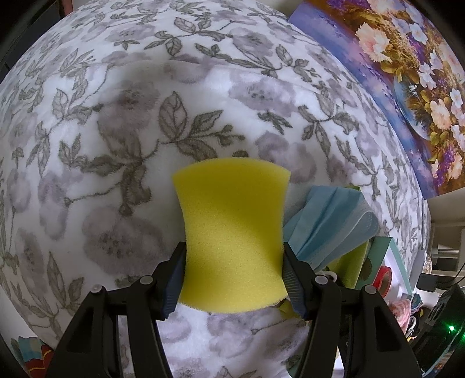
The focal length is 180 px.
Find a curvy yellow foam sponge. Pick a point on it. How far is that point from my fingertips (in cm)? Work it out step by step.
Where the fingertips would meet: at (231, 246), depth ≈ 13.1 cm
Curvy yellow foam sponge: at (231, 200), depth ≈ 10.1 cm
Forward = object depth − fingertip depth = 10.1 − 13.1 = -3.0 cm
Right of the fingertips ≈ 0.0 cm
Down from the fingertips ≈ -3.5 cm
Straight-line distance = √(forward² + right² + down²) = √((-3.0)² + 0.0² + (-3.5)²) = 4.6 cm
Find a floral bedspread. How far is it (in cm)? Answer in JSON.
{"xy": [130, 92], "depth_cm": 12.7}
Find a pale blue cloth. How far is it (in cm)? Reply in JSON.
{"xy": [336, 221], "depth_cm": 11.9}
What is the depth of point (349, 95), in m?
0.21
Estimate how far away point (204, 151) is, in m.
0.14
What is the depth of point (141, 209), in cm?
12.6
